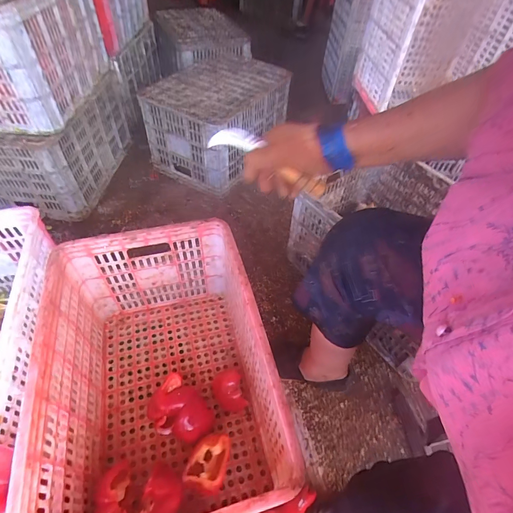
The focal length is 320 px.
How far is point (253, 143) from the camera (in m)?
0.470
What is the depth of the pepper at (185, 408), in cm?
67.5
